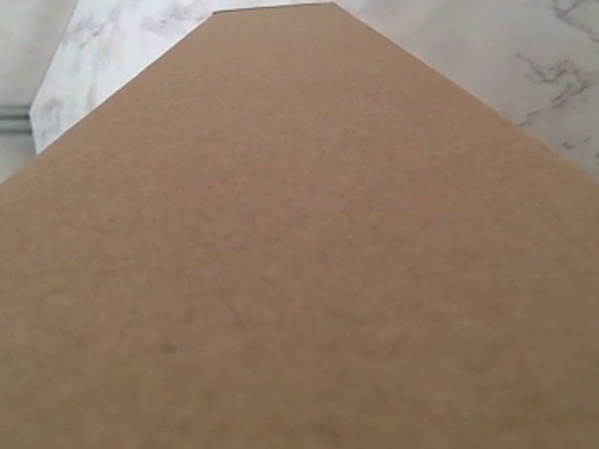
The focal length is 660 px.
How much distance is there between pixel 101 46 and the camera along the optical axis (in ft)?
2.102

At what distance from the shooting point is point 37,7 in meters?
0.722

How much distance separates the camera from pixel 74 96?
0.717 m

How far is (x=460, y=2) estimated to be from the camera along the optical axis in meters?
0.292

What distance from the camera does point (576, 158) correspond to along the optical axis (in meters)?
0.255

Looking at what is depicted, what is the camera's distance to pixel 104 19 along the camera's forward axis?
0.630 m

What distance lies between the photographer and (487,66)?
28.4 centimetres

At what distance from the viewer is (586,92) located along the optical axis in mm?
249

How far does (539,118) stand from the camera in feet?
0.873
